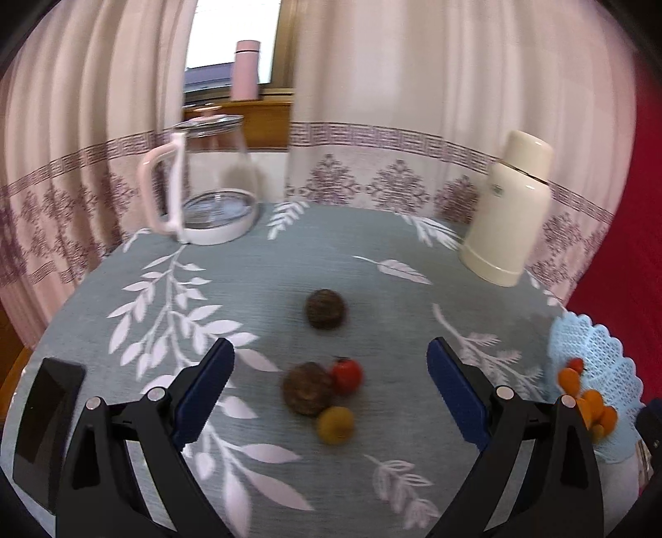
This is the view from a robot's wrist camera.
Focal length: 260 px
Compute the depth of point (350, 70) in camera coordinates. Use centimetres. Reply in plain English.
It's roughly 39.3 cm from the lens.
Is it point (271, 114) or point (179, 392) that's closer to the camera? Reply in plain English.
Point (179, 392), by the look of it.
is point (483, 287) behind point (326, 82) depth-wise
No
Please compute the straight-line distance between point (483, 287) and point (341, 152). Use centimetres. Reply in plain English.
About 38.2 cm.
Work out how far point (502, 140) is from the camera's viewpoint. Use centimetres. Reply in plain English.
Maybe 45.8 cm.
